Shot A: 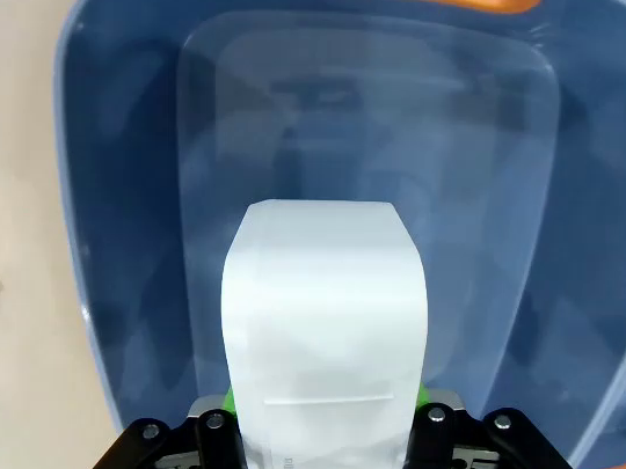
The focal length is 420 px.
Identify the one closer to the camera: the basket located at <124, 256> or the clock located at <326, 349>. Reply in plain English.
The clock is closer.

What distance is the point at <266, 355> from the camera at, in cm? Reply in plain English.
The depth is 9.1 centimeters.

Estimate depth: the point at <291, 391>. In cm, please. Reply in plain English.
I'd say 9.4 centimeters.

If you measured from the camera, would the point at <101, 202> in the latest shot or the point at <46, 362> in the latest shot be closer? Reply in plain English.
The nearer one is the point at <101, 202> in the latest shot.

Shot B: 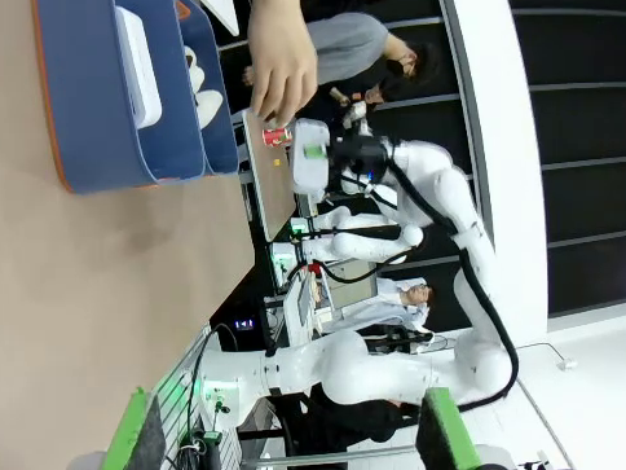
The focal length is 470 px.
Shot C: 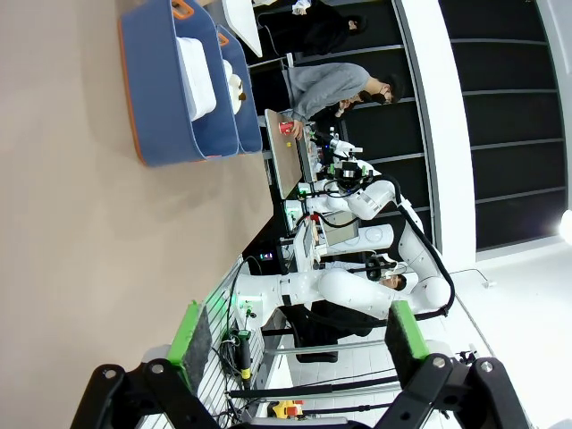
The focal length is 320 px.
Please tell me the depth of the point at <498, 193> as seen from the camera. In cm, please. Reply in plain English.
About 374.1 centimeters from the camera.

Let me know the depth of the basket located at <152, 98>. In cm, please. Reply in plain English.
I'd say 39.2 centimeters.

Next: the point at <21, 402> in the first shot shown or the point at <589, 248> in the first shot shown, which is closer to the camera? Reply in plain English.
Should be the point at <589, 248> in the first shot shown.

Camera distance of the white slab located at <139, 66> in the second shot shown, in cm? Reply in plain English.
44.0 centimeters.

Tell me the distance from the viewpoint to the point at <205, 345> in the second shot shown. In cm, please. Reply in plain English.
Approximately 108.6 centimeters.

